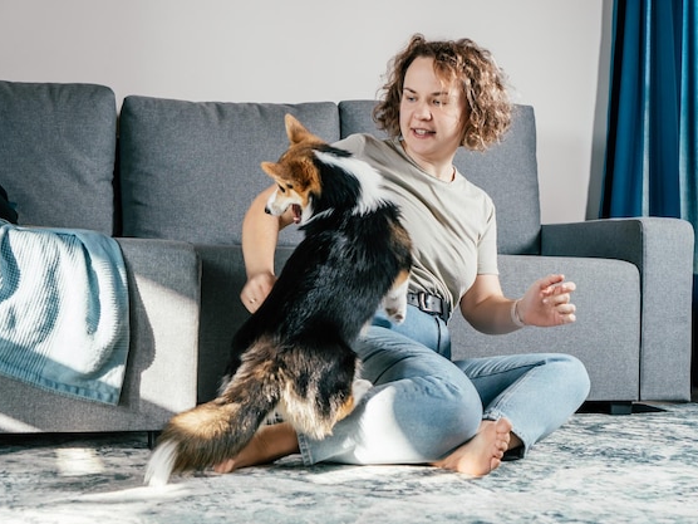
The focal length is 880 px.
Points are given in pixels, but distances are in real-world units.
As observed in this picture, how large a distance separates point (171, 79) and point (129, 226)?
0.69m

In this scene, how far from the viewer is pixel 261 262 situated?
1.64m

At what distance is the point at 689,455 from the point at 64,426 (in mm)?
1319

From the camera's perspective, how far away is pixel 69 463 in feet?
5.55

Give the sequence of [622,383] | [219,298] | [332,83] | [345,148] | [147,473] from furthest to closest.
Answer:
[332,83] → [622,383] → [219,298] → [345,148] → [147,473]

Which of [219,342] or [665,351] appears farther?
[665,351]

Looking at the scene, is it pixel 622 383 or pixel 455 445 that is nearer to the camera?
pixel 455 445

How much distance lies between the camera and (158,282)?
6.11 ft

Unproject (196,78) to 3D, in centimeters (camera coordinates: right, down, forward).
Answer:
(-57, -68, 329)

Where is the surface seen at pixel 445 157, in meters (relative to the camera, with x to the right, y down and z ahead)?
(0.20, -0.22, 1.86)

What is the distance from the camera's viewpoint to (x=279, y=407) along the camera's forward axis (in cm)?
145

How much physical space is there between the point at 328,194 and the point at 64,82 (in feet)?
6.48

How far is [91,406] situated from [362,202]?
29.5 inches

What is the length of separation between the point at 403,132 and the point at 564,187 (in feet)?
6.59

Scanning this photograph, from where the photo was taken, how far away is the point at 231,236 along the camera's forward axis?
284cm

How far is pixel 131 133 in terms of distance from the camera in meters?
2.93

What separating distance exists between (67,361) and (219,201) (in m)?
1.17

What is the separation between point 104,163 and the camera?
2.89m

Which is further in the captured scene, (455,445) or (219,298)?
(219,298)

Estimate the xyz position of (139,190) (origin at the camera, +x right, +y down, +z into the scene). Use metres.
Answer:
(-0.68, -0.23, 2.87)

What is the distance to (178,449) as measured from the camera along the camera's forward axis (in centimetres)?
135

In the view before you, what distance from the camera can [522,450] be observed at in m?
1.69

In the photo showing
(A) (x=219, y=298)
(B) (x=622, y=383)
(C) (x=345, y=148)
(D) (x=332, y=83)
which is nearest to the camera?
(C) (x=345, y=148)
